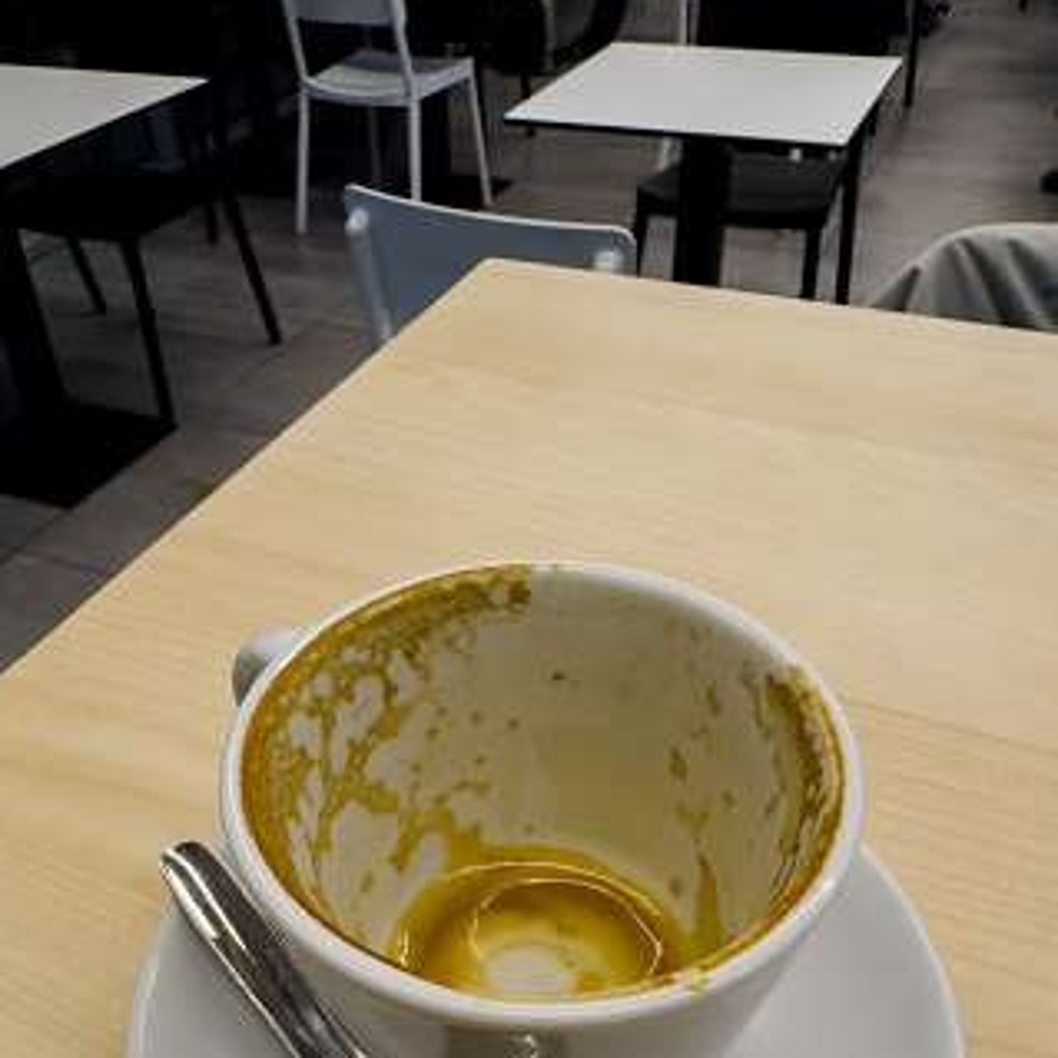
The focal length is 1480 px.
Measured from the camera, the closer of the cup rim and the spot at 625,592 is the cup rim.
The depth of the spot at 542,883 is 0.302 m.
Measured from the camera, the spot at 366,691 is 0.274 m away.
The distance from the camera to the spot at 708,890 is 0.286 m.
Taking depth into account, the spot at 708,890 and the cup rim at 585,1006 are 0.083 m apart.
